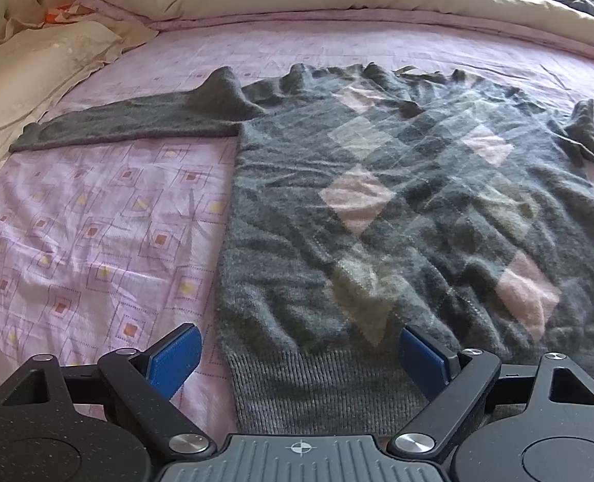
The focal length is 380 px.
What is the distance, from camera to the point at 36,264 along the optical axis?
30.0cm

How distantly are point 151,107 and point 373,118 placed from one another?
29.4 cm

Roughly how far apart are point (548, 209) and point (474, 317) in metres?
0.152

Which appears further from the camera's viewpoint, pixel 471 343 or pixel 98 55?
pixel 98 55

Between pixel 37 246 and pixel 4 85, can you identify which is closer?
pixel 37 246

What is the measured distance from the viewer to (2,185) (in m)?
0.404

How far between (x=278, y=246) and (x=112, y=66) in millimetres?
631

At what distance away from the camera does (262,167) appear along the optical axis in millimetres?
356

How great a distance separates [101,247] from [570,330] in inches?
15.44

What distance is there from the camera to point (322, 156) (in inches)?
14.34

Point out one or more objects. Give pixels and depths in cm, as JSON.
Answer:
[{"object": "grey argyle sweater", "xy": [413, 214], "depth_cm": 30.7}, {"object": "pink patterned bed sheet", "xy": [89, 234], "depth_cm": 32.2}]

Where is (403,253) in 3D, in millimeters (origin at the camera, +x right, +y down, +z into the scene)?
(79, 9, 279)

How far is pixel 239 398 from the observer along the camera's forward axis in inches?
8.68

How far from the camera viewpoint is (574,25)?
2.135 ft

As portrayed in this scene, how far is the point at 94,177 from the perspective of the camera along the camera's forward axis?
384 mm

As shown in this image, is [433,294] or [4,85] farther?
[4,85]

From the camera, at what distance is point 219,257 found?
288 mm

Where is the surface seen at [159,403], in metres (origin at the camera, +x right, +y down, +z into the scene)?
(-0.030, 0.035, 0.073)
